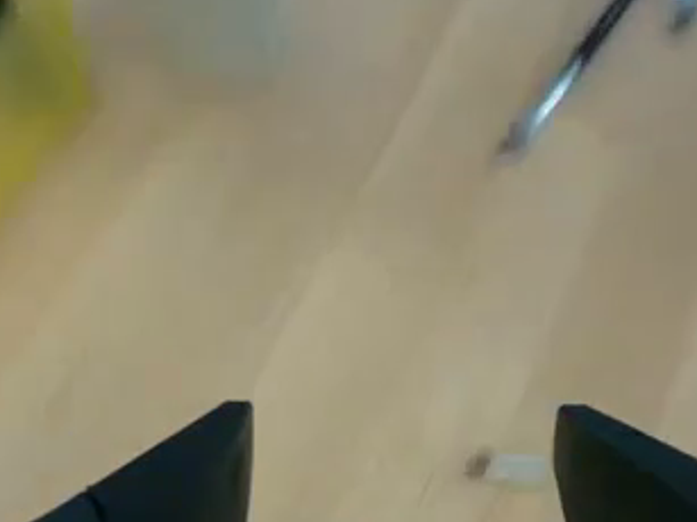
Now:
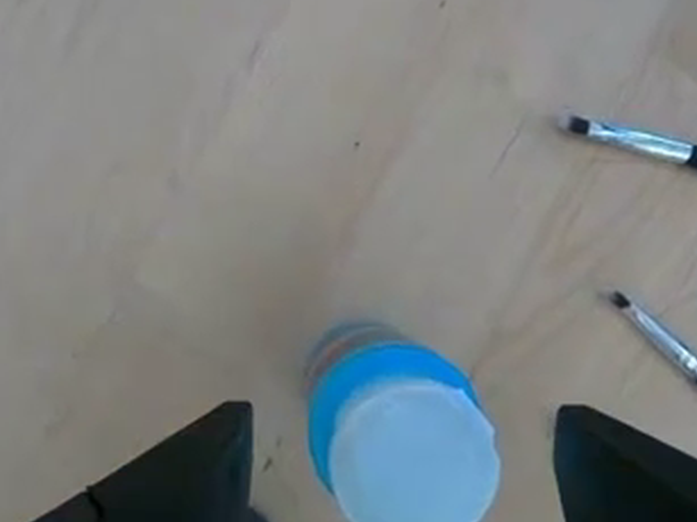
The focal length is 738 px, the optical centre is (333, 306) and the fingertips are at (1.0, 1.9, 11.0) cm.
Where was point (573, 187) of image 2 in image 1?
[484, 516]
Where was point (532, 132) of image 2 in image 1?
[442, 476]
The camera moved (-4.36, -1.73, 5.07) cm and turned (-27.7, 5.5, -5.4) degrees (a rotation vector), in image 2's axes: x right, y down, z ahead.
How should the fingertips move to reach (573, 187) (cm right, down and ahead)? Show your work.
Match in image 1: (484, 516)
Lens distortion: small
Without the rotation = (484, 516) rotated by (27.7, -5.5, 5.4) degrees = (405, 161)
Parallax in x = 405 - 573 = -168 px
Pixels from centre = 405 - 333 = 72 px
Depth = (focal length · move right - pixels from centre · move ahead) / parallax = (738 · (-4.36) - 72 · 5.07) / (-168) = (-3217.68 - 365.04) / (-168) = -3582.72 / (-168) = 21.3 cm
Right of the camera = (x - centre x) · depth / focal length = (573 - 333) · 21.3 / 738 = 6.9 cm
Down from the camera = (y - centre y) · depth / focal length = (187 - 306) · 21.3 / 738 = -3.4 cm
From the fingertips = (right, down, depth) - fingertips = (6.9, -3.4, 21.3) - (1.0, 1.9, 11.0) = (5.9, -5.3, 10.3) cm
Is that point where the fingertips would close? no
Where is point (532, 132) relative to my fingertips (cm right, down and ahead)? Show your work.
Match in image 1: (442, 476)
Lens distortion: small
Without the rotation = (442, 476) rotated by (27.7, -5.5, 5.4) degrees = (370, 119)
Parallax in x = 370 - 532 = -162 px
Pixels from centre = 370 - 333 = 37 px
Depth = (focal length · move right - pixels from centre · move ahead) / parallax = (738 · (-4.36) - 37 · 5.07) / (-162) = (-3217.68 - 187.59) / (-162) = -3405.27 / (-162) = 21.0 cm
Right of the camera = (x - centre x) · depth / focal length = (532 - 333) · 21.0 / 738 = 5.7 cm
Down from the camera = (y - centre y) · depth / focal length = (132 - 306) · 21.0 / 738 = -5.0 cm
From the fingertips = (right, down, depth) - fingertips = (5.7, -5.0, 21.0) - (1.0, 1.9, 11.0) = (4.7, -6.9, 10.0) cm
Is that point where the fingertips would close? no
